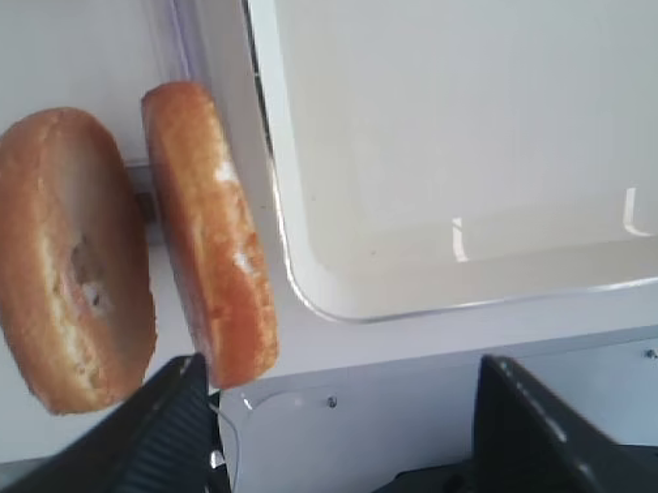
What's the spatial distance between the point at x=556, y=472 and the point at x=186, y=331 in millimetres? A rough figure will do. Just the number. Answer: 216
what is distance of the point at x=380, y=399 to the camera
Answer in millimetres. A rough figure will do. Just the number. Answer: 543
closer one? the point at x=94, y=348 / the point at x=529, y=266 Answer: point at x=94, y=348
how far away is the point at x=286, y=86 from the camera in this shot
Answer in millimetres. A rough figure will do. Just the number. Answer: 239
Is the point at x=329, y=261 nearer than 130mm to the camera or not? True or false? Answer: False
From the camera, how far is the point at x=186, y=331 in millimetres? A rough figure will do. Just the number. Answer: 278
